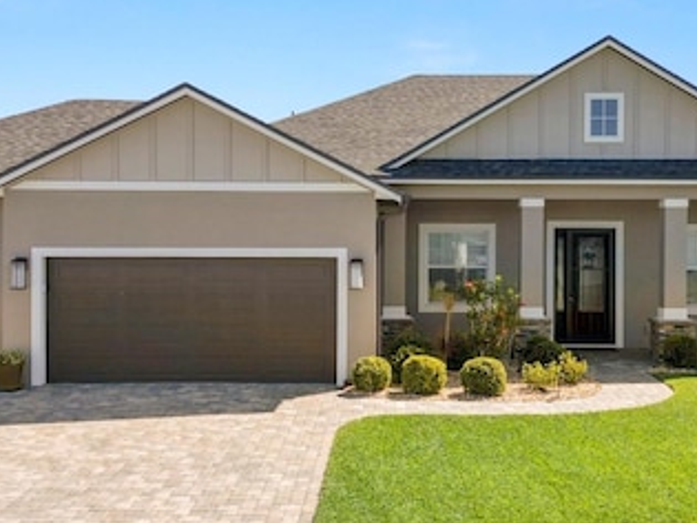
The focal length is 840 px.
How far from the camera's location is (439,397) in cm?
1326

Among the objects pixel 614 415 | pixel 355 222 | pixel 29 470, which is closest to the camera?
pixel 29 470

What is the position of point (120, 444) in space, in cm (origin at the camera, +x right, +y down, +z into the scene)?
(-283, 226, 1069)

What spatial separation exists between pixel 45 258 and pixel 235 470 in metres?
6.55

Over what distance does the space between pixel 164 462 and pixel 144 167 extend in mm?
5795

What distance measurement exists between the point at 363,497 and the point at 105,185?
7946 mm

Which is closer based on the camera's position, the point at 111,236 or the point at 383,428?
the point at 383,428

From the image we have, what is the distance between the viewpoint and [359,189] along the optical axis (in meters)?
14.0

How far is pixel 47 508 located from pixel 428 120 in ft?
44.5

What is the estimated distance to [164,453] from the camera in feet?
33.7

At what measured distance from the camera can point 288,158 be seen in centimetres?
1400

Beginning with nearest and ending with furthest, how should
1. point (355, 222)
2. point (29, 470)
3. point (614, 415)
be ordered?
point (29, 470) < point (614, 415) < point (355, 222)

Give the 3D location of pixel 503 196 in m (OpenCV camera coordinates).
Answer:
(2.98, -1.26, 15.82)

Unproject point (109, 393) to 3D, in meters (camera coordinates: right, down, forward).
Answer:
(-3.79, 2.08, 13.64)

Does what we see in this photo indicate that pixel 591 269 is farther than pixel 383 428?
Yes

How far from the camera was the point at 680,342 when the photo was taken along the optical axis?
15211 millimetres

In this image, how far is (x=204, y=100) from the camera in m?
13.7

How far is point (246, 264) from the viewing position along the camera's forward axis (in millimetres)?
14245

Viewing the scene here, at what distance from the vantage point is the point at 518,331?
15552 mm

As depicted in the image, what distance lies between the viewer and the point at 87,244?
560 inches

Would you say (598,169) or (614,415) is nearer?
(614,415)

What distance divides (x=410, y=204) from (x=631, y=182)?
450cm

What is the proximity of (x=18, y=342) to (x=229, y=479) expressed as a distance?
263 inches
